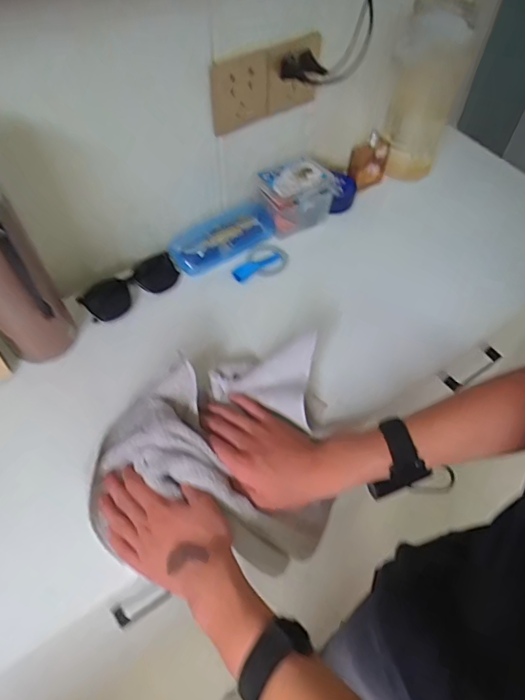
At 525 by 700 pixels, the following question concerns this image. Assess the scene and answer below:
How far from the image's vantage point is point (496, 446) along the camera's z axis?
0.461 meters

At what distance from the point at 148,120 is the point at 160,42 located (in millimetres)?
92

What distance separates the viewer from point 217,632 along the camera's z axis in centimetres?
37.1

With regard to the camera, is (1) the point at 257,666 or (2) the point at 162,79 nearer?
(1) the point at 257,666

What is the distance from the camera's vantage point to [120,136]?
61.1 centimetres

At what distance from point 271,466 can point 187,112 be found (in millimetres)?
455

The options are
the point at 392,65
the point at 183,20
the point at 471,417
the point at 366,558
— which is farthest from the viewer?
the point at 366,558

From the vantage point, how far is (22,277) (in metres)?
0.476

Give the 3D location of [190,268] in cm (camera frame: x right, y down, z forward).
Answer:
(-10.4, -11.8, 67.6)

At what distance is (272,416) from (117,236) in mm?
371

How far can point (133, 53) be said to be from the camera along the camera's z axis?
0.544 m

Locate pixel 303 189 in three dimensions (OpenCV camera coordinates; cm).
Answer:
(5.9, -23.3, 67.7)

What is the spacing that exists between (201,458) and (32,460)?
0.254 metres

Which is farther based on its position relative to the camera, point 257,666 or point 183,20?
point 183,20

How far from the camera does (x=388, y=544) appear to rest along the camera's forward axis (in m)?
1.247

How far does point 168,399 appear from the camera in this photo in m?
0.541

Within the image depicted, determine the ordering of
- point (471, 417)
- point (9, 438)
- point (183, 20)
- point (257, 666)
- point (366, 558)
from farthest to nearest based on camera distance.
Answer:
1. point (366, 558)
2. point (9, 438)
3. point (183, 20)
4. point (471, 417)
5. point (257, 666)

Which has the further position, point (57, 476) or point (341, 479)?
point (57, 476)

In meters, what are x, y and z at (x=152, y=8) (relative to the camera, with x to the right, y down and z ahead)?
(-0.120, -0.374, 0.511)

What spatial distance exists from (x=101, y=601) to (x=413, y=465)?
0.404 metres

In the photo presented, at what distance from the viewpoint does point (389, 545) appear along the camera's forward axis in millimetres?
1248

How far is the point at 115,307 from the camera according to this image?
63.3cm

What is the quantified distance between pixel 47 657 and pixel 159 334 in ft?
1.328
